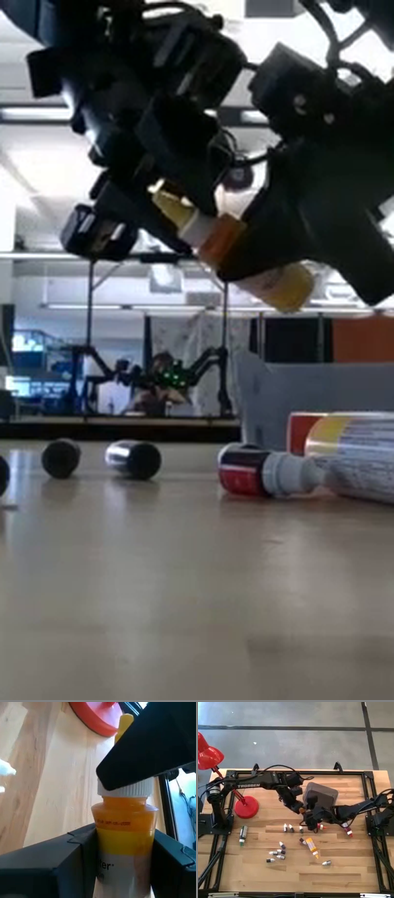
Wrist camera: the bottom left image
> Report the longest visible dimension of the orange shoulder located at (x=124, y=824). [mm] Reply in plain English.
The span of the orange shoulder located at (x=124, y=824) along its longest direction is 32 mm.
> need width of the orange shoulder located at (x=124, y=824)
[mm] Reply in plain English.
To fit around the orange shoulder located at (x=124, y=824), the fingers should spread 15 mm.
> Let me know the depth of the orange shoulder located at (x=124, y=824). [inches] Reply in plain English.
The orange shoulder located at (x=124, y=824) has a depth from the camera of 3.1 in.
